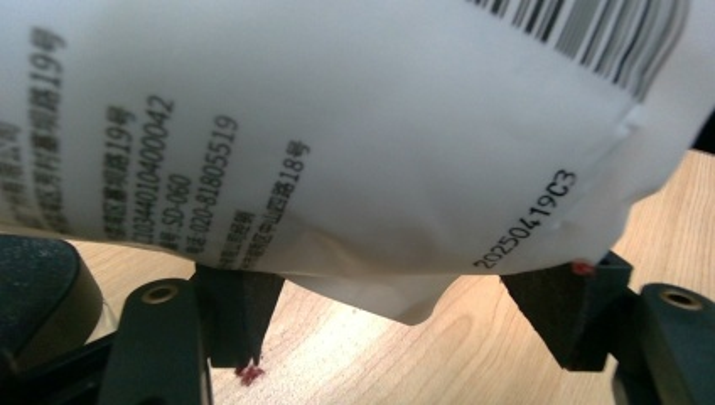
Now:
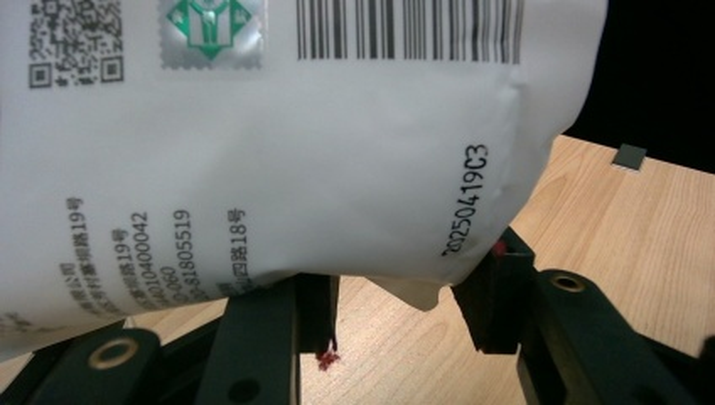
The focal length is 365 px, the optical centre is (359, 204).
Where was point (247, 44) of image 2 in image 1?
out of view
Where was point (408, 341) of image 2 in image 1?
[430, 336]
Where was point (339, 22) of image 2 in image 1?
out of view
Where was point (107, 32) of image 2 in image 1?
out of view
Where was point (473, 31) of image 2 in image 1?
moved
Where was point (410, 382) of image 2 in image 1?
[435, 382]
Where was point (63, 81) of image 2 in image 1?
out of view
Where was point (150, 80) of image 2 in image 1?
out of view
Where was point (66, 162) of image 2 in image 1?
out of view
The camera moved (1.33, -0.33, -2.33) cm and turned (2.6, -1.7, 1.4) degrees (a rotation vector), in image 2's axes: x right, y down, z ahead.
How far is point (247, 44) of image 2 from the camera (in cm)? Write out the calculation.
In image 1: out of view, so can't triangulate
Depth by eye ~ 5.2 cm
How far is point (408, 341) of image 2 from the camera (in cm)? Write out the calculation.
In image 1: (430, 336)
Lens distortion: small
Corrected for the turn = (430, 336) rotated by (-2.6, 1.7, -1.4) degrees = (446, 354)
Shift in x = 446 - 408 = 38 px
Pixels from centre = 446 - 359 = 87 px
Depth = (focal length * move right - pixels from centre * move ahead) / shift = (365 * 1.33 - 87 * (-2.33)) / 38 = (485.45 - (-202.71)) / 38 = 688.16 / 38 = 18.1 cm
